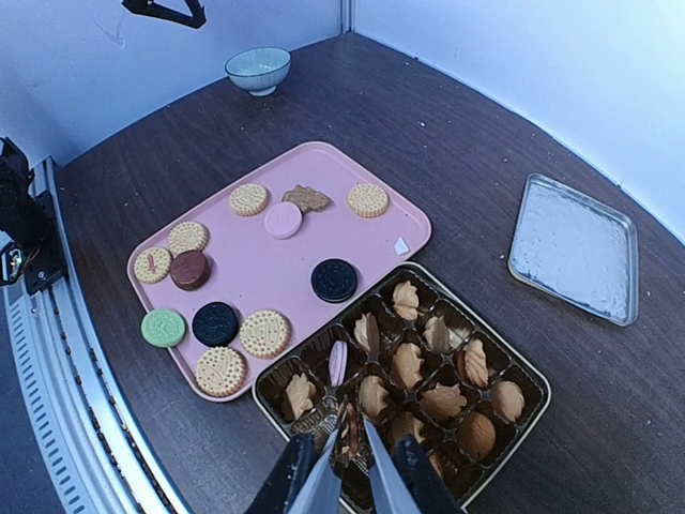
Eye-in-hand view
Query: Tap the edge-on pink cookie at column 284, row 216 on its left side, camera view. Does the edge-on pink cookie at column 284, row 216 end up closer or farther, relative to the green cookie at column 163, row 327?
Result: farther
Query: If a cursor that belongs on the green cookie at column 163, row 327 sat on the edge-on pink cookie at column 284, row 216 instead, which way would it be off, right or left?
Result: right
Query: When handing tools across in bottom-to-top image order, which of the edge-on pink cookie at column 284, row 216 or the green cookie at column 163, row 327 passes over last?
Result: the edge-on pink cookie
